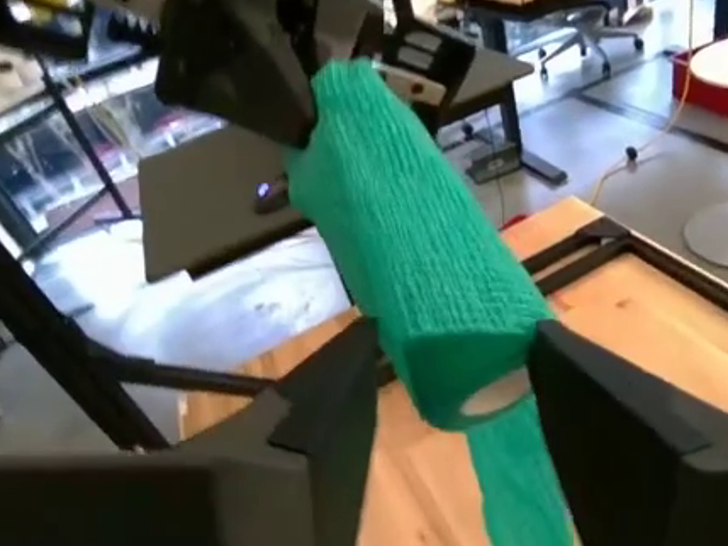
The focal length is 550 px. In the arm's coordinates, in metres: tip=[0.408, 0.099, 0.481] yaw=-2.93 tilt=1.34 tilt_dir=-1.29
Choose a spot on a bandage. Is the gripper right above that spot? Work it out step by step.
Bandage: at (423, 285)
Where the gripper would land: (459, 337)
Error right in the image ≈ -0.006 m
Error up in the image ≈ 0.009 m
Image right, in the arm's axes = (cos(yaw), sin(yaw)) = (cos(-2.93), sin(-2.93)) = (-0.978, -0.210)
Image up, in the arm's axes = (-sin(yaw), cos(yaw)) = (0.210, -0.978)
Move = error right × image right + error up × image up = -0.006 × (-0.978, -0.210) + 0.009 × (0.210, -0.978) = (0.008, -0.008) m
Target = tip + move = (0.408, 0.099) + (0.008, -0.008) = (0.416, 0.091) m
Length of the move = √(0.008² + (-0.008)²) = 0.011 m
Lined up (within 0.02 m)? 0.011 < 0.02, so yes
